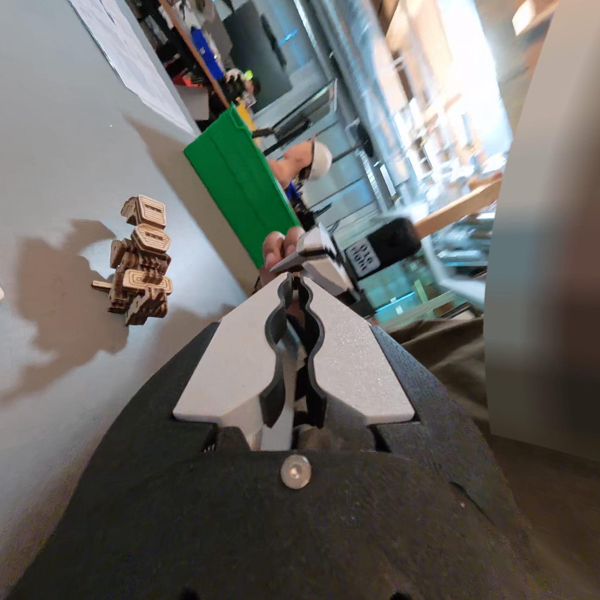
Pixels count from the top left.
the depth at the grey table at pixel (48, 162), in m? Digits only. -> 0.148
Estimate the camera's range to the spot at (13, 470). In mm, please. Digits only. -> 79
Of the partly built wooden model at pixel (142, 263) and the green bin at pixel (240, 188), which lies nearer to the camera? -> partly built wooden model
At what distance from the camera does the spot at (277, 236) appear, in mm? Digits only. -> 259
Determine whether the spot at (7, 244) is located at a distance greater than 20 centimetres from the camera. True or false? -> false
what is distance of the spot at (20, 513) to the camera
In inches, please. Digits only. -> 3.0
